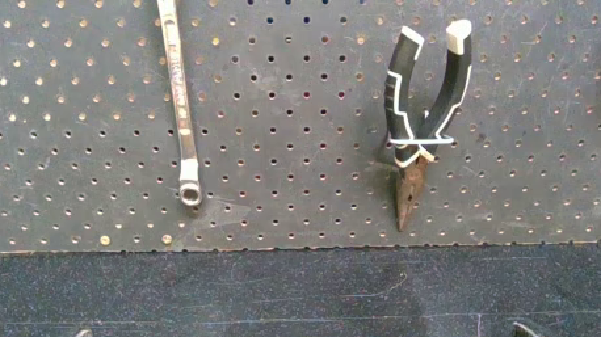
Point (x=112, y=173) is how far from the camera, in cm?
Approx. 33.5 cm.
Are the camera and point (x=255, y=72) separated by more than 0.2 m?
Yes.
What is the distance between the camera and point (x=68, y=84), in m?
Approx. 0.312 m.
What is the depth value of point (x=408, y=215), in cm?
Approx. 35.6 cm.
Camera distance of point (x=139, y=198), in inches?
Approx. 13.5 in.
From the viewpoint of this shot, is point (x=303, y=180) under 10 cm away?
No.
